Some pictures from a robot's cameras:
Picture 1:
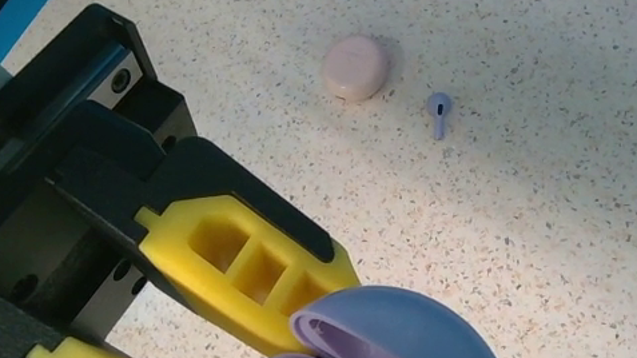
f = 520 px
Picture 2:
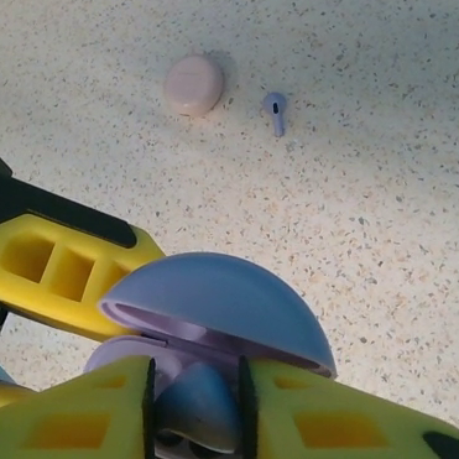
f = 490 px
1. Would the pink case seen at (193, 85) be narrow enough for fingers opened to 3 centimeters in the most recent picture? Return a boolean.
false
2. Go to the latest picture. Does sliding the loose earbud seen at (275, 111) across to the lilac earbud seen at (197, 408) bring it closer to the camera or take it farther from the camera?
closer
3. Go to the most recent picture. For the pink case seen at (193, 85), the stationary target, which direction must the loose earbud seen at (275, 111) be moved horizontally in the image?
left
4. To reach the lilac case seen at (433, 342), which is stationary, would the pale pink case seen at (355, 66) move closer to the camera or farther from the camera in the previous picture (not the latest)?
closer
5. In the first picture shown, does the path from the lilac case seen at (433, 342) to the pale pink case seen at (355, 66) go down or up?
up
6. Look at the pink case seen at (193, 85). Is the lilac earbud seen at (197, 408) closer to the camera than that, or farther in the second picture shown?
closer
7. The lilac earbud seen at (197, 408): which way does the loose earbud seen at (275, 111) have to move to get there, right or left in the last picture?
left
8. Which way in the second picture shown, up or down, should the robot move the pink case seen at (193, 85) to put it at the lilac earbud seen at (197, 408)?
down
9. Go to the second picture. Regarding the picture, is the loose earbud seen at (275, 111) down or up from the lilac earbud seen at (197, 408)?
up
